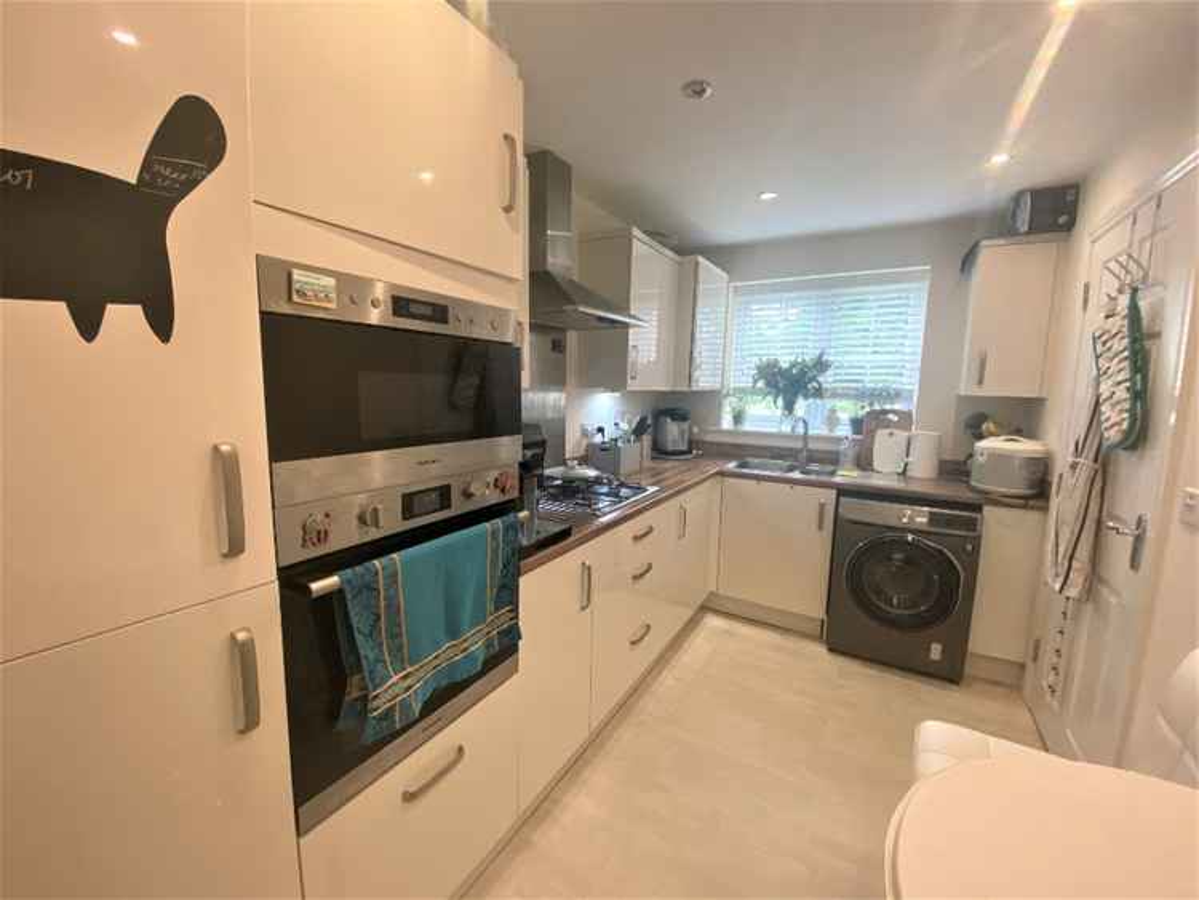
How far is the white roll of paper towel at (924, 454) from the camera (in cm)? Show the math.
Edge pixels: (922, 430), (922, 479)
Real size: about 27.5 cm
Size in pixels = 479 - 430 = 49 px
Focal length: about 500 px
Distance = focal length * real size / size in pixels = 500 * 27.5 / 49 = 280.6 cm
